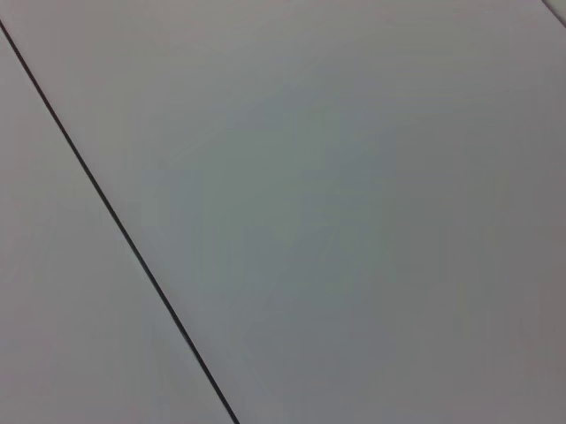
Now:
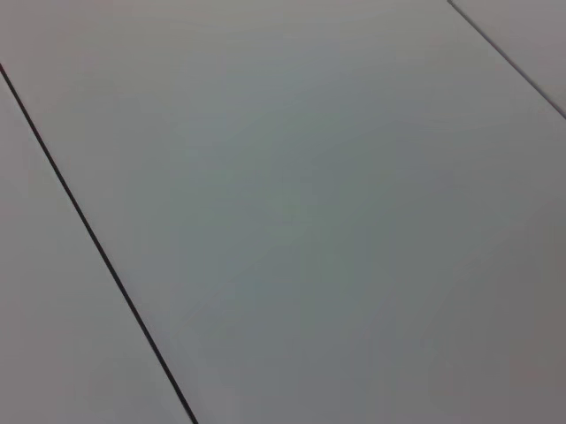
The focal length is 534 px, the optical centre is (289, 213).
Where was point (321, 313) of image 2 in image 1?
[312, 241]
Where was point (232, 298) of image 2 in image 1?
[224, 227]
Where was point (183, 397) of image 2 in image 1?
[179, 322]
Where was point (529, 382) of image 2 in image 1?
[513, 305]
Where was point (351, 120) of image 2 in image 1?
[346, 41]
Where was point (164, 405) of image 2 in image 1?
[162, 328]
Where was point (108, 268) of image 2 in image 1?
[101, 199]
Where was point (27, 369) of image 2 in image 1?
[30, 297]
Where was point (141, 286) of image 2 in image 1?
[135, 217]
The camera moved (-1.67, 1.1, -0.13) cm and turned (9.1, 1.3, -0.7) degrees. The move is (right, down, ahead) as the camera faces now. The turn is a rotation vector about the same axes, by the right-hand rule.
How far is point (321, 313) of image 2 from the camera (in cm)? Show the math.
Same point in image 1: (312, 241)
Lens distortion: small
With the camera's turn undone = (312, 241) rotated by (-9.1, -1.3, 0.7) degrees = (299, 328)
Shift in x = 299 − 321 = -22 px
Pixels from centre = 299 − 289 = 10 px
Depth = (focal length × move right − pixels from centre × move ahead) / shift = (534 × (-1.67) − 10 × (-0.13)) / (-22) = (-891.78 − (-1.3)) / (-22) = -890.48 / (-22) = 40.5 cm
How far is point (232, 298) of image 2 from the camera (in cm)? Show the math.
Same point in image 1: (224, 227)
Lens distortion: small
With the camera's turn undone = (224, 227) rotated by (-9.1, -1.3, 0.7) degrees = (210, 312)
Shift in x = 210 − 232 = -22 px
Pixels from centre = 210 − 289 = -79 px
Depth = (focal length × move right − pixels from centre × move ahead) / shift = (534 × (-1.67) − (-79) × (-0.13)) / (-22) = (-891.78 − 10.27) / (-22) = -902.05 / (-22) = 41.0 cm
